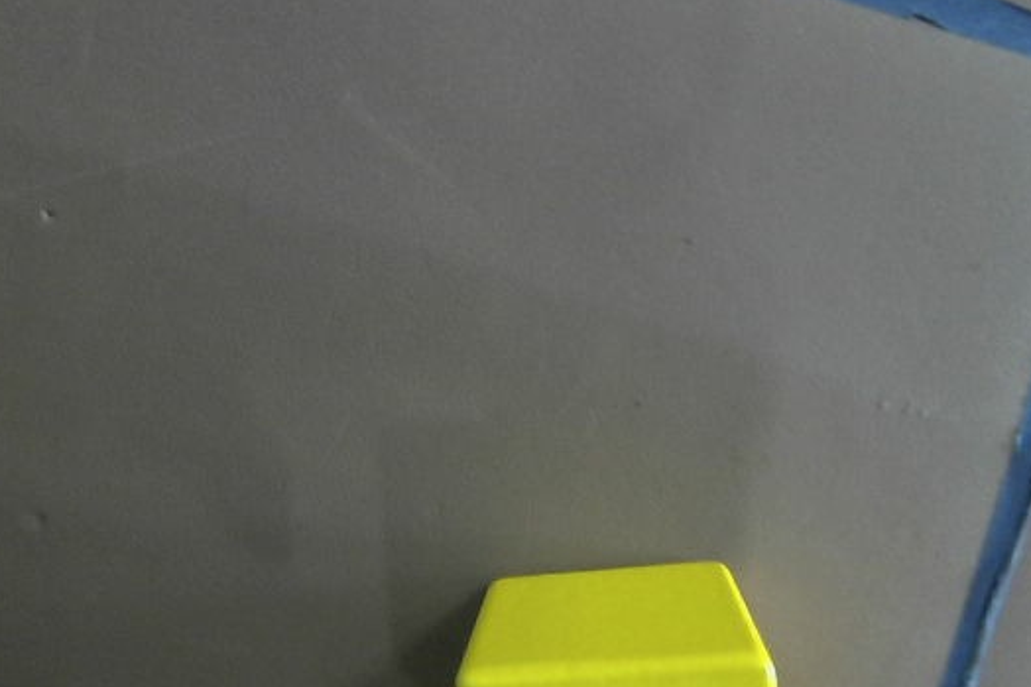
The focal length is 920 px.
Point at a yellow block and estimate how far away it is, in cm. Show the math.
Location: (630, 668)
Endpoints: (463, 665), (772, 665)
Size in pixels = 772 - 463 = 309 px
Actual size: about 4.9 cm
Distance from the camera = focal length * actual size / size in pixels = 920 * 4.9 / 309 = 14.6 cm
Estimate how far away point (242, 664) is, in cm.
19.4
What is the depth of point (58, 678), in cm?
19.5
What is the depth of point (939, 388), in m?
0.19
